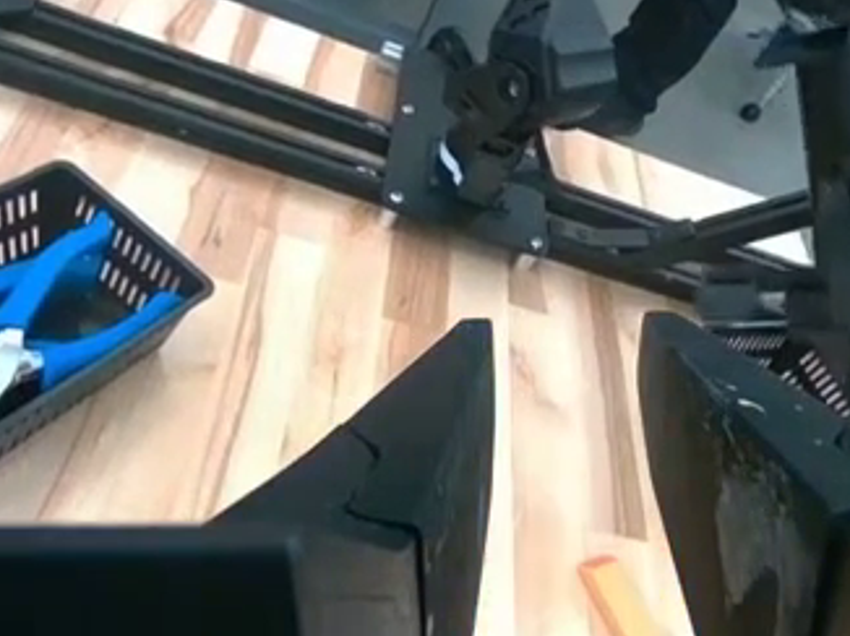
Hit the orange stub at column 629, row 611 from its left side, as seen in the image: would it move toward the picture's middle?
no
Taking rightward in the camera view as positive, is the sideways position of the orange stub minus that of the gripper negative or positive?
positive
